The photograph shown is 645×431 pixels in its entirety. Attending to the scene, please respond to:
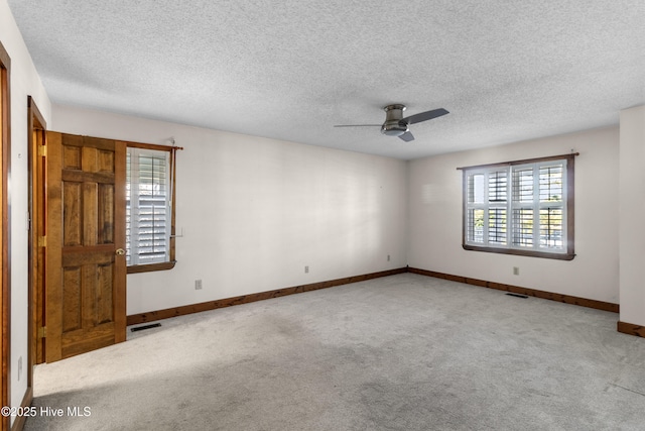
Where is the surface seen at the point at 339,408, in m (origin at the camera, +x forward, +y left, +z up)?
(2.27, -0.12, -1.35)

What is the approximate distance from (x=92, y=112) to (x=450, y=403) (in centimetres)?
466

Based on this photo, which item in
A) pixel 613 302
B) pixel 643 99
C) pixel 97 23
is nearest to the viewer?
pixel 97 23

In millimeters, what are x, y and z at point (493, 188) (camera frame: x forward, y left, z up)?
(5785, -3061, 488)

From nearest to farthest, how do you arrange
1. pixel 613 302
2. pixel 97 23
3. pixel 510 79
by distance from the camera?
1. pixel 97 23
2. pixel 510 79
3. pixel 613 302

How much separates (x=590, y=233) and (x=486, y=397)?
3674mm

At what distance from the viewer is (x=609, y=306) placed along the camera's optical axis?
14.7 feet

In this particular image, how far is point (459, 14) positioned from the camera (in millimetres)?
1925

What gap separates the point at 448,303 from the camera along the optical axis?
486 cm

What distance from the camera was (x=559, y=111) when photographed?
378cm

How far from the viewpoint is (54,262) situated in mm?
3004

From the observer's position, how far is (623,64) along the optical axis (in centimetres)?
256

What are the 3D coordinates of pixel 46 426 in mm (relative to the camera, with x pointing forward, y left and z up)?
(2096, 1789, -1367)

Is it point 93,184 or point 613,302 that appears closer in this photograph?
point 93,184

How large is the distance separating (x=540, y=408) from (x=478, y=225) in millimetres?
4192

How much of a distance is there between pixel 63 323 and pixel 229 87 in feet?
8.98

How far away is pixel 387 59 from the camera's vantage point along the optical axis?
2.49 meters

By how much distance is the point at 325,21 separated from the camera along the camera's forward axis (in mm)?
2008

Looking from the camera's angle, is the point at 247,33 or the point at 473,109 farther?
the point at 473,109

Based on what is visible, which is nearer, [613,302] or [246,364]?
[246,364]

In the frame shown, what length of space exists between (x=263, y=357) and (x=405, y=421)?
143cm

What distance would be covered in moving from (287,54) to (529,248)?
4999 mm

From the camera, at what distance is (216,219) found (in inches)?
183
